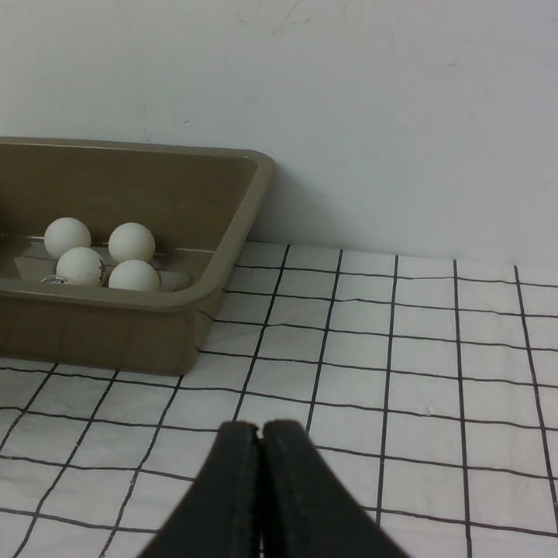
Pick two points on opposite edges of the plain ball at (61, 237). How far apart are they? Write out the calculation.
Real size ~ 3.9 cm
Edges: (44, 245), (86, 227)
Size in the image = sqrt((86 - 44)**2 + (245 - 227)**2) = 46 px
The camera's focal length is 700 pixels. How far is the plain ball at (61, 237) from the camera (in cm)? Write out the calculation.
Distance = focal length * real size / size in the image = 700 * 3.9 / 46 = 59.3 cm
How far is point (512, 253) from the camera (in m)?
0.59
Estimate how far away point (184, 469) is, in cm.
43.1
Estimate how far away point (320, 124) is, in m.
0.57
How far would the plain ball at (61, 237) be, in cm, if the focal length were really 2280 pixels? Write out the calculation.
Distance = focal length * real size / size in the image = 2280 * 3.9 / 46 = 193.3 cm
